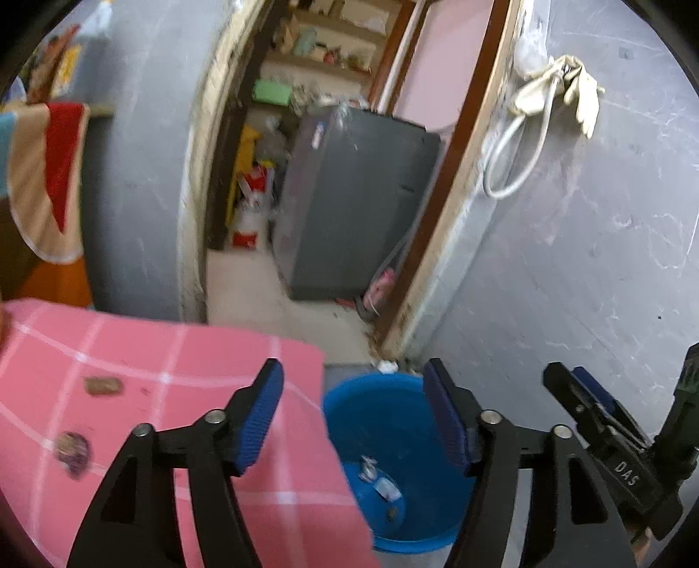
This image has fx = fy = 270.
The spot at pixel 260,469 or the spot at pixel 200,487: which one is nearer the camera?
A. the spot at pixel 260,469 B. the spot at pixel 200,487
B
How far does the spot at pixel 497,400 lie from the point of view of this shot?
A. 66.8 cm B. 32.9 cm C. 46.9 cm D. 95.2 cm
A
Say the depth of the spot at pixel 345,244.
A. 490.7 cm B. 110.0 cm C. 1036.3 cm D. 232.4 cm
B
How far away does the spot at pixel 569,192 sit from the point where this was shot?
A. 28.3 cm B. 48.4 cm
B
